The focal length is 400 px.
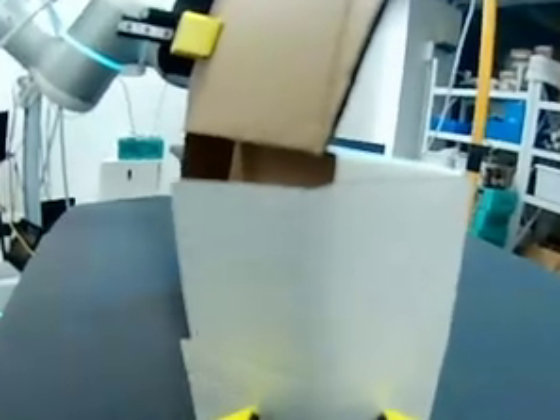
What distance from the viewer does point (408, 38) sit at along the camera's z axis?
3.371m

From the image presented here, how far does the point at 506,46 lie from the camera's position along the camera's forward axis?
3.118 metres

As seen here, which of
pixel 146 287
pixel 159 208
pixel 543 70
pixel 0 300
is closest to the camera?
pixel 146 287

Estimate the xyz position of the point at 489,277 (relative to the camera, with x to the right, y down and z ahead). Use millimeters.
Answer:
(269, 83, 453)

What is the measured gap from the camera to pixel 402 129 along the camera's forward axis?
3572 mm

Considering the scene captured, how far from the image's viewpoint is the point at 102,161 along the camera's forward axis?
279.7 cm

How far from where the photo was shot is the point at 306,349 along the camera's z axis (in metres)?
0.090

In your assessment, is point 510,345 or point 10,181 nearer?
point 510,345

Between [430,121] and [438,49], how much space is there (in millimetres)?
741

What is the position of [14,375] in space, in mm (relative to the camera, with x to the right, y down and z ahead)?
(-171, 96, 192)

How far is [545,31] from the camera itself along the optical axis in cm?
272.1

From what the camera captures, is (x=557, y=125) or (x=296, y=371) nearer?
(x=296, y=371)

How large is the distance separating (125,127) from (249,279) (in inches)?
119.79

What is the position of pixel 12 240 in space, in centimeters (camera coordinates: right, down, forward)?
(-119.2, 9.1, 145.9)

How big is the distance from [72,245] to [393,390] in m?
0.438

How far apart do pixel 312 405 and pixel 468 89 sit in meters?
3.595

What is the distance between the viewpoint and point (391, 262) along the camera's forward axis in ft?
0.306

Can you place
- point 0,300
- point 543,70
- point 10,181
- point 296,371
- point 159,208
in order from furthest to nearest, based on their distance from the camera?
point 543,70 → point 10,181 → point 0,300 → point 159,208 → point 296,371

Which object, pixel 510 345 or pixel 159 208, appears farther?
pixel 159 208

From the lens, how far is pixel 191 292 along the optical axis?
111 mm

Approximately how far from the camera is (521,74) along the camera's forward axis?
2614 mm

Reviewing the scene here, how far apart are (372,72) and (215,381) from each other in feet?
12.552

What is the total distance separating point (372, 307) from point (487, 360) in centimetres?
23.1
